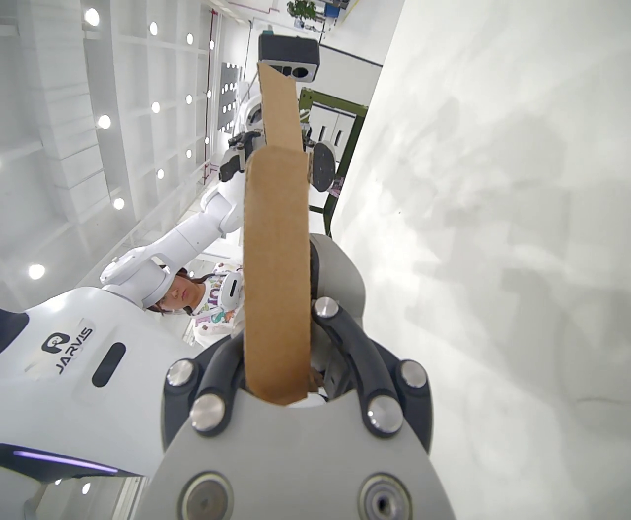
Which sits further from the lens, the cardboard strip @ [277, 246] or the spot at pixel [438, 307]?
The spot at pixel [438, 307], by depth.
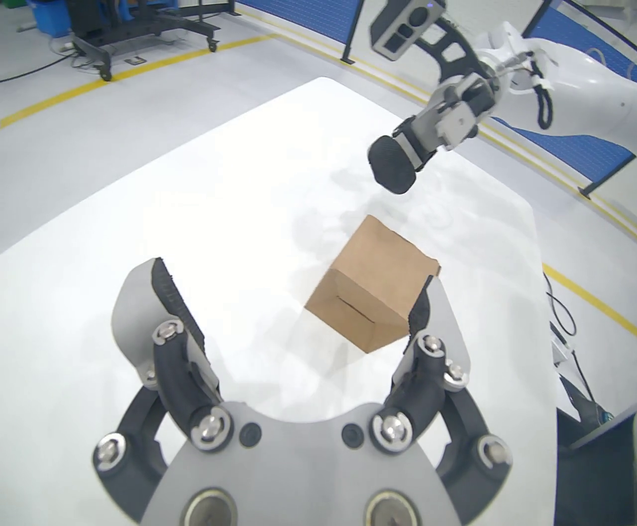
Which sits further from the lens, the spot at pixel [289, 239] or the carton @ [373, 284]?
The spot at pixel [289, 239], by depth.
